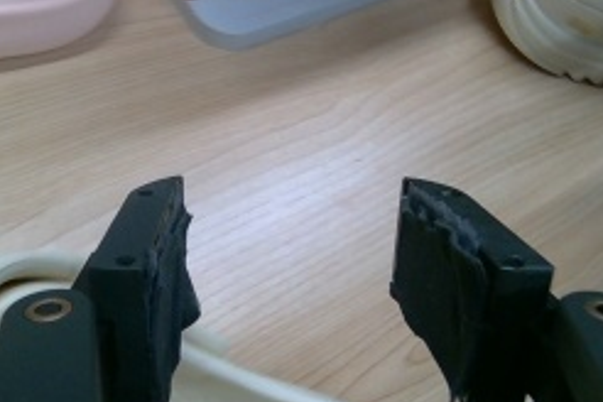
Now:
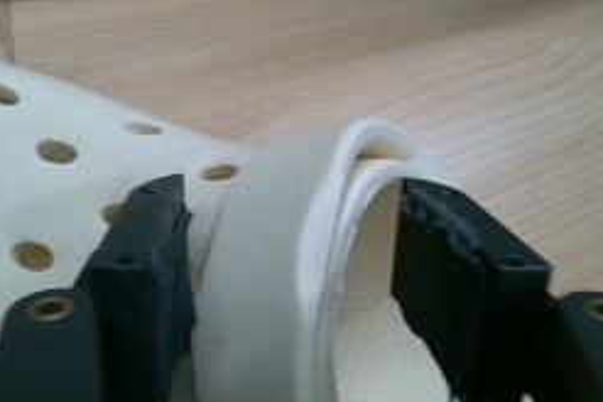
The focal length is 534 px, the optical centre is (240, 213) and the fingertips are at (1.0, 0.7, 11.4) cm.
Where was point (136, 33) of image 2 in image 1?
out of view
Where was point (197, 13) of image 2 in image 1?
out of view
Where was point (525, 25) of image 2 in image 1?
[315, 86]
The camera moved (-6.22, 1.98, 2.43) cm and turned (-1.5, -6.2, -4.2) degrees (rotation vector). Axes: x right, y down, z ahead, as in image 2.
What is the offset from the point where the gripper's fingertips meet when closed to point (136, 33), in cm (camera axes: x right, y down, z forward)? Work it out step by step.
Same point in image 1: out of view, so can't triangulate
Depth by eye: about 21.9 cm
Right of the camera = (x - centre x) * depth / focal length = (136 - 240) * 21.9 / 534 = -4.3 cm
Down from the camera = (y - centre y) * depth / focal length = (33 - 213) * 21.9 / 534 = -7.4 cm
Offset = (right, down, depth) - fingertips = (-4.3, -7.4, 21.9) - (1.0, 0.7, 11.4) = (-5.3, -8.1, 10.5) cm
Would closing now pinch that exact spot? no
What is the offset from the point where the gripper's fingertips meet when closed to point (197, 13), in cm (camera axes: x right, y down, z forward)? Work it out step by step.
Same point in image 1: out of view, so can't triangulate
Depth by eye: about 22.9 cm
Right of the camera = (x - centre x) * depth / focal length = (197 - 240) * 22.9 / 534 = -1.8 cm
Down from the camera = (y - centre y) * depth / focal length = (13 - 213) * 22.9 / 534 = -8.6 cm
Offset = (right, down, depth) - fingertips = (-1.8, -8.6, 22.9) - (1.0, 0.7, 11.4) = (-2.8, -9.3, 11.5) cm
Would closing now pinch that exact spot? no
